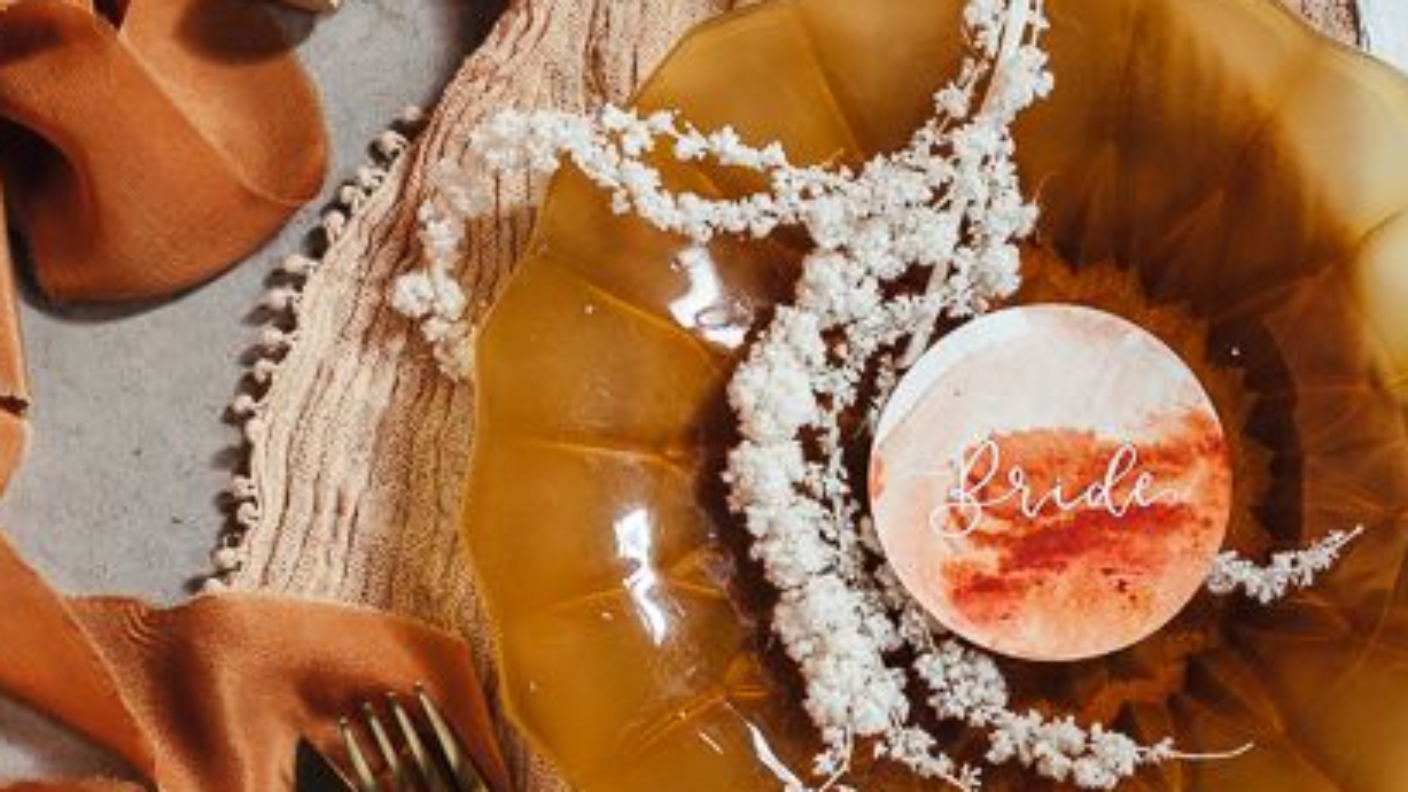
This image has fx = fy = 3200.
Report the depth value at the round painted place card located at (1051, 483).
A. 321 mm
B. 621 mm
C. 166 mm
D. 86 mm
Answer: B
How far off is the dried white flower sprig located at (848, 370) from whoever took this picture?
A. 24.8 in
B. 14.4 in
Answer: A
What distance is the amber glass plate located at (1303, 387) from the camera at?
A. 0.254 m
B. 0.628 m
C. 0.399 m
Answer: B
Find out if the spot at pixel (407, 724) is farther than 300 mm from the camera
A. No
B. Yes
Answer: B
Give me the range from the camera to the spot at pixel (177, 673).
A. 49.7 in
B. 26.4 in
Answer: B
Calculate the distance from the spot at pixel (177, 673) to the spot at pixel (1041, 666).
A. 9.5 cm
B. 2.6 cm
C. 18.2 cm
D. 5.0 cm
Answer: C
